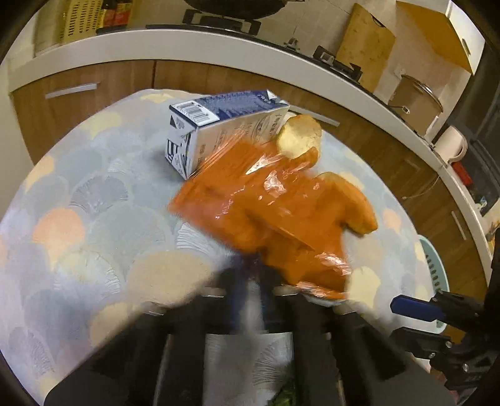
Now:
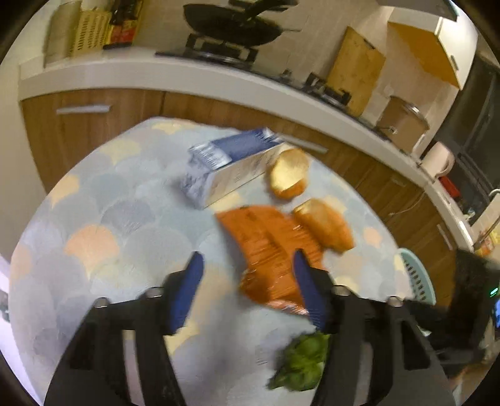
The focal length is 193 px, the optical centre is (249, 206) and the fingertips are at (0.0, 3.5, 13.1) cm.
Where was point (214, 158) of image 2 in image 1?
[199, 114]
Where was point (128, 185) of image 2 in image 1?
[102, 160]
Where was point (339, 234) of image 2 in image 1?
[358, 213]
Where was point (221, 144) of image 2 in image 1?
[210, 101]
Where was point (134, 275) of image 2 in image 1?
[99, 265]
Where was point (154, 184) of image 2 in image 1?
[133, 157]
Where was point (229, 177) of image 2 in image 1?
[220, 140]
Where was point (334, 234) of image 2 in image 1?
[353, 213]
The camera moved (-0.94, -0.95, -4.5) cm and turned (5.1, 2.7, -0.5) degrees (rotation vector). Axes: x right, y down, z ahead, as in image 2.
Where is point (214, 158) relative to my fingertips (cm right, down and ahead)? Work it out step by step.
In image 1: (199, 114)
Lens distortion: too large to triangulate
Estimated depth ≈ 16.7 cm
Right of the camera ≈ -3.2 cm
Down from the camera ≈ -4.3 cm
From the fingertips = (right, down, depth) - fingertips = (-3.2, -4.3, 16.7) - (0.0, 3.5, 13.1) = (-3.2, -7.8, 3.6) cm
Is that point where the fingertips would close? no
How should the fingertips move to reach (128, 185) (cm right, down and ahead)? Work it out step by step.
In image 1: (102, 160)
Lens distortion: too large to triangulate
Estimated depth ≈ 17.7 cm
Right of the camera ≈ -13.1 cm
Down from the camera ≈ -2.3 cm
From the fingertips = (right, down, depth) - fingertips = (-13.1, -2.3, 17.7) - (0.0, 3.5, 13.1) = (-13.1, -5.8, 4.6) cm
Is that point where the fingertips would close? no
